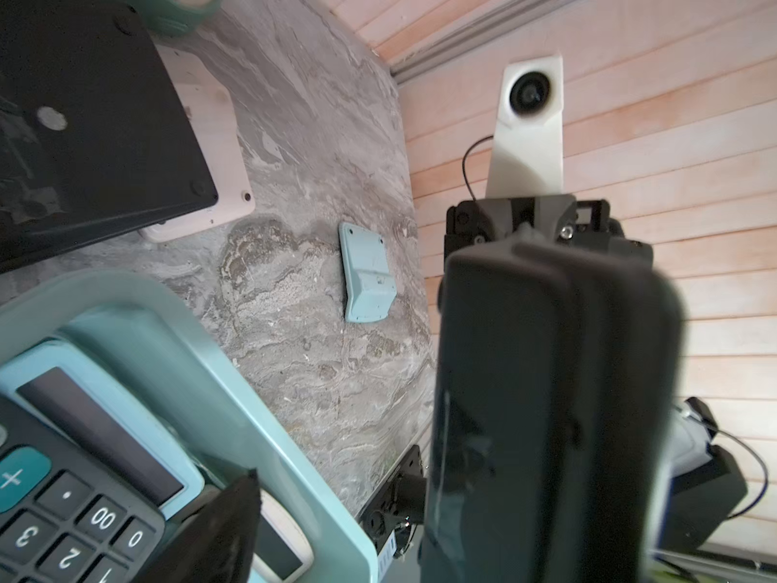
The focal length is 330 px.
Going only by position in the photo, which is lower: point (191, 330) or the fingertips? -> the fingertips
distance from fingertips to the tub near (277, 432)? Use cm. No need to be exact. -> about 12 cm
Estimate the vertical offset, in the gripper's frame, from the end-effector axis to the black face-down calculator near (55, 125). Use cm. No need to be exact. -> up: 9 cm
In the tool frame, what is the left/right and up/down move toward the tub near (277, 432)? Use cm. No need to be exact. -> left: 6 cm and down: 6 cm
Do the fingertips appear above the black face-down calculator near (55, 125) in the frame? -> no
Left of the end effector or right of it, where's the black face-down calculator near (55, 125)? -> left
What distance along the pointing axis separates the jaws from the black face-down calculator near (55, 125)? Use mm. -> about 150 mm
